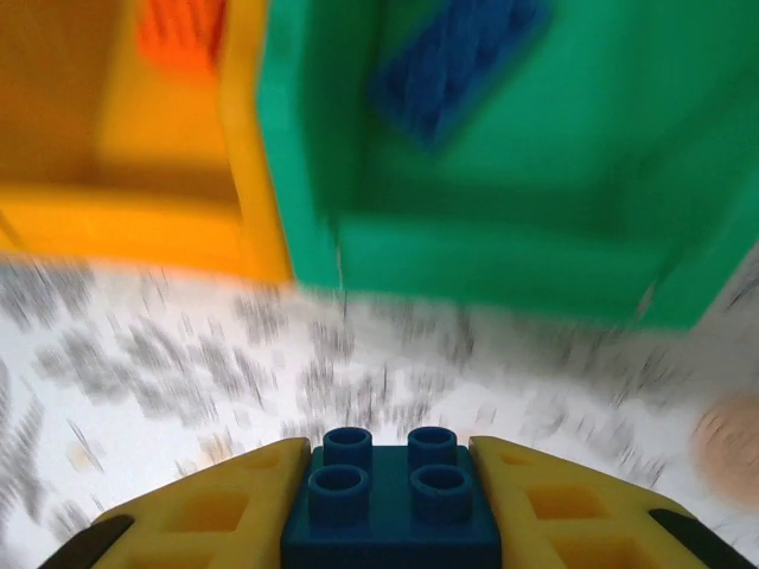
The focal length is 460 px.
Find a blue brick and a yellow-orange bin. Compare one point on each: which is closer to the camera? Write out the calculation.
Blue brick: pixel (425, 89), depth ≈ 15.8 cm
Yellow-orange bin: pixel (133, 160), depth ≈ 19.7 cm
Comparison: 15.8 < 19.7
Closer: blue brick
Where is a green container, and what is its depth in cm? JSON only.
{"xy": [591, 195], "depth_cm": 16.8}
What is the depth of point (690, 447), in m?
0.157
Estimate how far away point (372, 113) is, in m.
0.181
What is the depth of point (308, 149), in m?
0.117
